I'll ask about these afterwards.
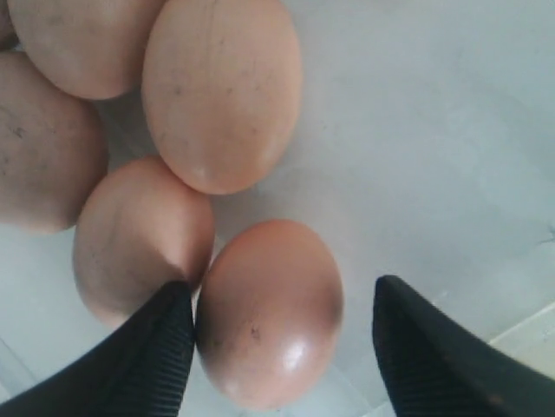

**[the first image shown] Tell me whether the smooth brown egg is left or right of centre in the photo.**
left

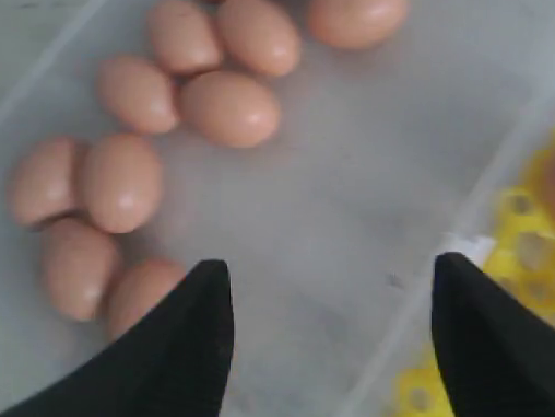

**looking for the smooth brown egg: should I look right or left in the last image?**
left

